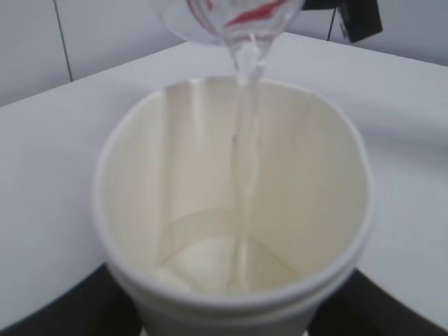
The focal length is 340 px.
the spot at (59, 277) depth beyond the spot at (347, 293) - 10.3 centimetres.
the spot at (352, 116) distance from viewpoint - 36.3 centimetres.
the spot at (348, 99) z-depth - 39.7 centimetres.
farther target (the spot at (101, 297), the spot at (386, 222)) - The spot at (386, 222).
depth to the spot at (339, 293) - 8.4 centimetres.
